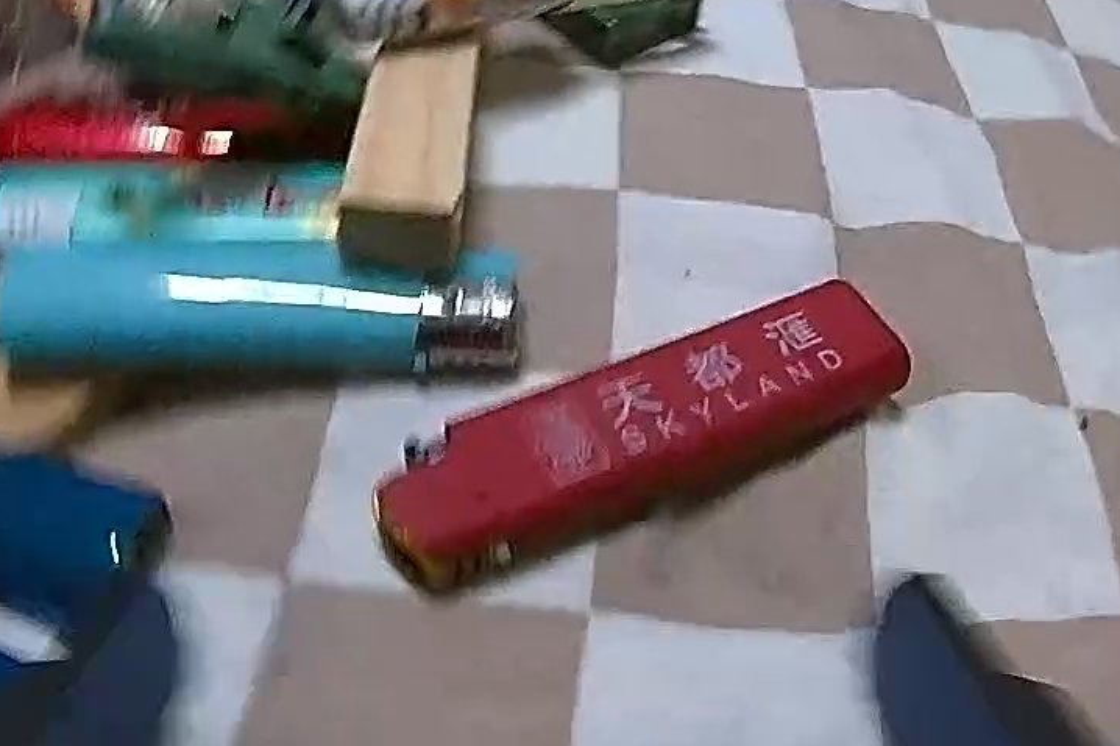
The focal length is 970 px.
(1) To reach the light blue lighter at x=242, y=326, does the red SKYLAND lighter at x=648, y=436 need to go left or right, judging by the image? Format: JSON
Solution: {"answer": "left"}
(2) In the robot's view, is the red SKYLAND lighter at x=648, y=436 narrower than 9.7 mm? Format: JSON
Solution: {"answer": false}
